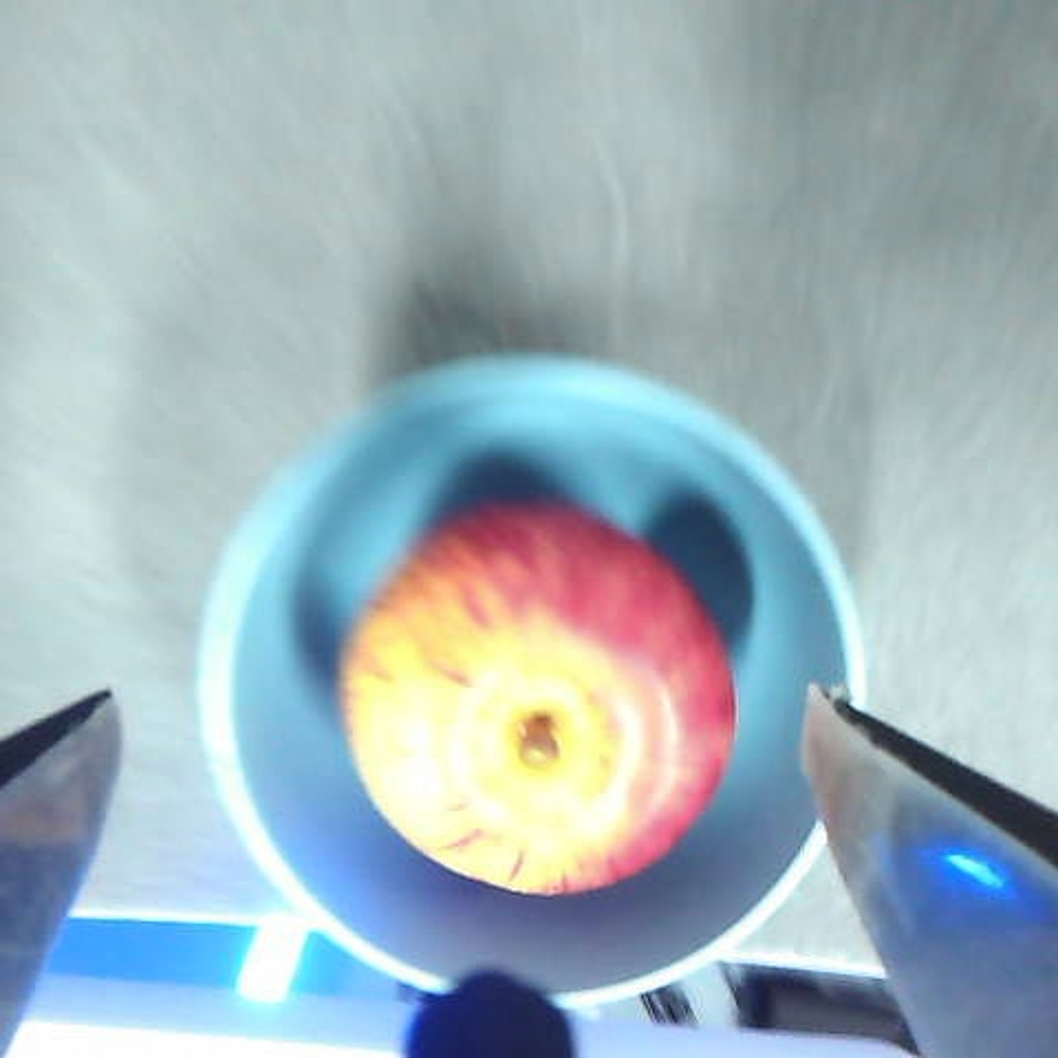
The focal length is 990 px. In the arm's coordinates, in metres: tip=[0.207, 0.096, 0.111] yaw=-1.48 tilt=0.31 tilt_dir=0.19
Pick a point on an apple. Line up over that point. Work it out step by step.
Apple: pixel (543, 697)
Where the gripper would land: (482, 653)
Error right in the picture ~ 0.011 m
Error up in the picture ~ -0.008 m
Picture right, in the arm's axes = (cos(yaw), sin(yaw)) = (cos(-1.48), sin(-1.48)) = (0.091, -0.996)
Picture up, in the arm's axes = (-sin(yaw), cos(yaw)) = (0.996, 0.091)
Move = error right * picture right + error up * picture up = 0.011 * (0.091, -0.996) + (-0.008) * (0.996, 0.091) = (-0.007, -0.012) m
New position = tip + move = (0.207, 0.096) + (-0.007, -0.012) = (0.200, 0.084) m
Distance to move = sqrt((-0.007)**2 + (-0.012)**2) = 0.014 m
Already lined up (within 0.02 m)? 0.014 < 0.02, so yes
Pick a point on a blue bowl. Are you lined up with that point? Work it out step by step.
Blue bowl: pixel (263, 728)
Where the gripper would land: (482, 653)
Error right in the picture ~ -0.045 m
Error up in the picture ~ -0.020 m
Picture right, in the arm's axes = (cos(yaw), sin(yaw)) = (cos(-1.48), sin(-1.48)) = (0.091, -0.996)
Picture up, in the arm's axes = (-sin(yaw), cos(yaw)) = (0.996, 0.091)
Move = error right * picture right + error up * picture up = -0.045 * (0.091, -0.996) + (-0.020) * (0.996, 0.091) = (-0.024, 0.043) m
New position = tip + move = (0.207, 0.096) + (-0.024, 0.043) = (0.183, 0.139) m
Distance to move = sqrt((-0.024)**2 + 0.043**2) = 0.049 m
Lined up (within 0.02 m)? 0.049 >= 0.02, so no
